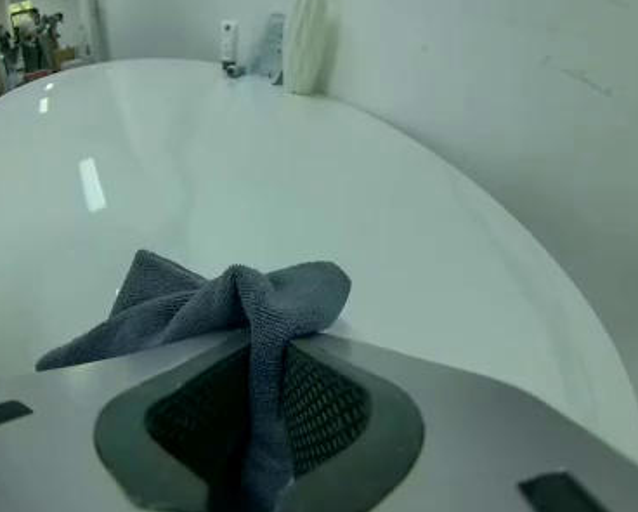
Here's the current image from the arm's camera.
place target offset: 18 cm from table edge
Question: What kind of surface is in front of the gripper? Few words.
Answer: a glossy white tabletop

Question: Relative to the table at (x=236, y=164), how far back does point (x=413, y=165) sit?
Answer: 70 millimetres

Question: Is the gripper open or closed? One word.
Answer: closed

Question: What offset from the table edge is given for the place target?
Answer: 18 cm

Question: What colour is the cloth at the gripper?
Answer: dark blue-grey

